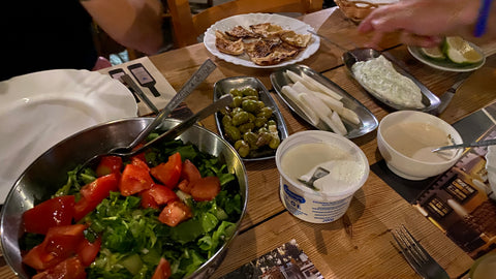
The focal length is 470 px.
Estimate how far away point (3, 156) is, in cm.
56.3
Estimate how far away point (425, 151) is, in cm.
60.1
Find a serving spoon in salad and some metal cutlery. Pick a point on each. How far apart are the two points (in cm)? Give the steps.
Serving spoon in salad: pixel (166, 133), depth ≈ 51.8 cm
Metal cutlery: pixel (165, 110), depth ≈ 54.5 cm
Gap across the image ≈ 2.8 cm
Depth gap = 54.5 - 51.8 = 2.7 cm
Total distance = √(gap across the image² + depth gap²) = √(2.8² + 2.7²) = 3.9 cm
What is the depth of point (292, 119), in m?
0.69
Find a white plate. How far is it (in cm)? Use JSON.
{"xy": [259, 20], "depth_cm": 88.5}
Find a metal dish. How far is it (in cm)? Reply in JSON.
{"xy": [346, 100], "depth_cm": 70.7}
